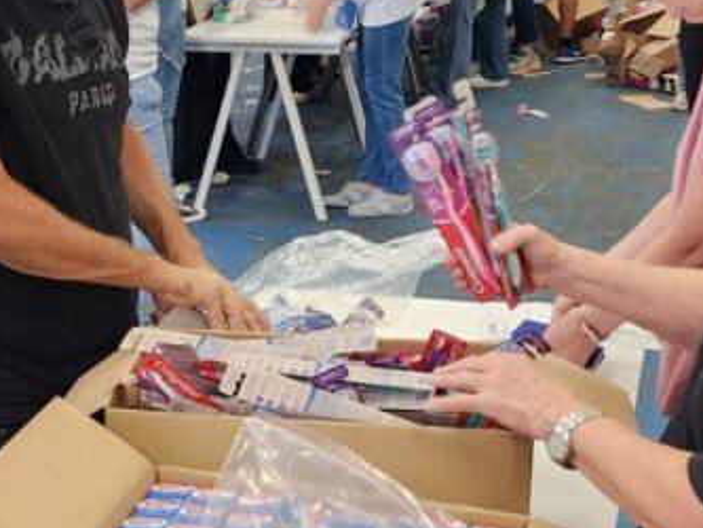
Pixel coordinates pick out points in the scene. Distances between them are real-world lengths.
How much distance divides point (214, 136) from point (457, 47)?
2.05 m

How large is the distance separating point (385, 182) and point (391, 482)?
483 centimetres

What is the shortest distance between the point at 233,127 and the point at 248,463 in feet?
20.3

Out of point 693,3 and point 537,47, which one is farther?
point 537,47

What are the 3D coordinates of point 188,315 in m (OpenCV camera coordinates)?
(-0.26, 0.08, 2.13)

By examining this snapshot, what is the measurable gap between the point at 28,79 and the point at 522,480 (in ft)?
2.82

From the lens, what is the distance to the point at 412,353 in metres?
1.75

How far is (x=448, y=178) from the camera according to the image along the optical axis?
1718 millimetres

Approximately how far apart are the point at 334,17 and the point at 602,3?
4.12m

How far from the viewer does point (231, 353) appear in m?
1.68

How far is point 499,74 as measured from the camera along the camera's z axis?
8.69 meters

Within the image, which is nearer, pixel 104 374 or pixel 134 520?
pixel 134 520

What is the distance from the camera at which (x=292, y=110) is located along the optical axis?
5.95 m

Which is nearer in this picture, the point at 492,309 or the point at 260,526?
the point at 260,526

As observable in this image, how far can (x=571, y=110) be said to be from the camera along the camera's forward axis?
7.88 meters

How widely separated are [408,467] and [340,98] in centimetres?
708

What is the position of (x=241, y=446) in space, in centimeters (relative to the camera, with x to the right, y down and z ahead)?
(-12, 20, 146)

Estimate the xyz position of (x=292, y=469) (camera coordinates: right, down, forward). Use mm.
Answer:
(-63, 220, 1428)

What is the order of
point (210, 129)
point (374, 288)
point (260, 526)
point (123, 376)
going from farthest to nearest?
1. point (210, 129)
2. point (374, 288)
3. point (123, 376)
4. point (260, 526)

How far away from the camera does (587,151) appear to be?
6.99m

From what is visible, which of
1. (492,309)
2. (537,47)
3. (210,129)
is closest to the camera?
(492,309)

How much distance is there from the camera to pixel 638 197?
6.18 metres

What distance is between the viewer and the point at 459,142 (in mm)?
1708
